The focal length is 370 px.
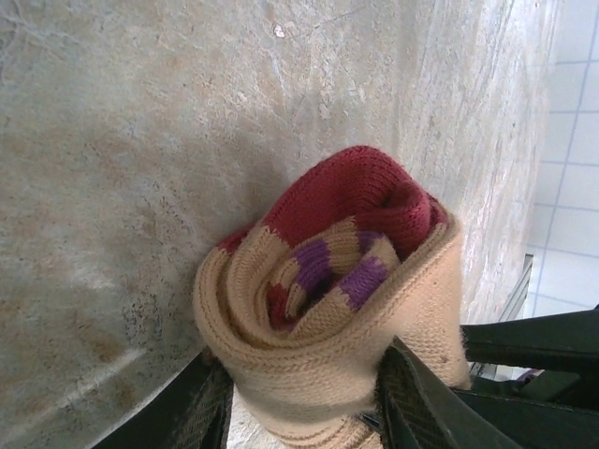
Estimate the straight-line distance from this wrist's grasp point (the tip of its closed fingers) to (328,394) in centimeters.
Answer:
2.2

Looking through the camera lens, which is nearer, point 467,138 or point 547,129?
point 467,138

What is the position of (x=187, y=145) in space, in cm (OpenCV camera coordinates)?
(-2.6, -1.9, 8.6)

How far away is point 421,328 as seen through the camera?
8.3cm

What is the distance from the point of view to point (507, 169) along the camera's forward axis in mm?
341

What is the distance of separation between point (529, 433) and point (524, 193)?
0.41 m

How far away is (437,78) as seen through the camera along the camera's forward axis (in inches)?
7.30

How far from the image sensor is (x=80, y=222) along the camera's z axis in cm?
7.2

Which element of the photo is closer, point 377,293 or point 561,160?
point 377,293

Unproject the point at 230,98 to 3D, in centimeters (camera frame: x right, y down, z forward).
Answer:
(-1.7, -3.2, 9.3)

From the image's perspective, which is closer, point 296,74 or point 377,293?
point 377,293

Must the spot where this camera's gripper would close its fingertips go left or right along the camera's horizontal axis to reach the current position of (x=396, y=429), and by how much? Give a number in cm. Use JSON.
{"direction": "right", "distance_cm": 2.0}

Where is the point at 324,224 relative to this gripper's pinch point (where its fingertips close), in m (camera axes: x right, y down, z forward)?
(0.006, -0.033, 0.003)

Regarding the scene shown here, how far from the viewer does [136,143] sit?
7.7 centimetres

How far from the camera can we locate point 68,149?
0.07m

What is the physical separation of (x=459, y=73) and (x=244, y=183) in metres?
0.17

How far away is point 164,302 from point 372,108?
10.5 centimetres

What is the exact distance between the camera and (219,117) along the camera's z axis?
0.09 meters

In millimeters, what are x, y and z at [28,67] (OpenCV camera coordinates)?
(-46, -27, 61)

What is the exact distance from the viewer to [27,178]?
2.51 inches

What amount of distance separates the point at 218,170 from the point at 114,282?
0.04 m

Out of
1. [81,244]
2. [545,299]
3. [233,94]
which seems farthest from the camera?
[545,299]

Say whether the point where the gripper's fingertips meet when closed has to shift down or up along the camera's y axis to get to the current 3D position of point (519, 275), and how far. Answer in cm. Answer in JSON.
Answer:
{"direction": "down", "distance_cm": 3.6}

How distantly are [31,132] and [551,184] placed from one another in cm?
63.1

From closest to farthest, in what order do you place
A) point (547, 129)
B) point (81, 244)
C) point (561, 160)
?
point (81, 244) < point (547, 129) < point (561, 160)

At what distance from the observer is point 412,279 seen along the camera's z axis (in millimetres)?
78
